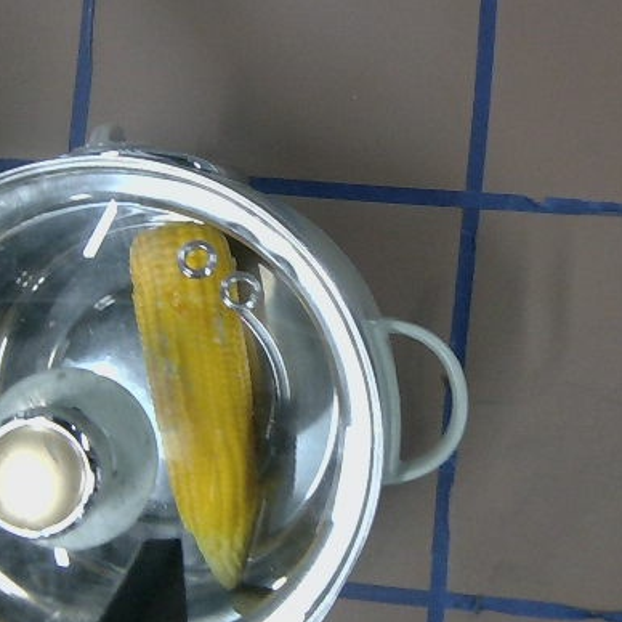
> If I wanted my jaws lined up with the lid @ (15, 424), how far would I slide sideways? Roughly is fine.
Left: 13 centimetres.
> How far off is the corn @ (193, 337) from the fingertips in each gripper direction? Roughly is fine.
Left: 9 centimetres, up: 1 centimetre, forward: 20 centimetres.
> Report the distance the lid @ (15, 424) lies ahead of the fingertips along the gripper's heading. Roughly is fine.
Approx. 10 centimetres.
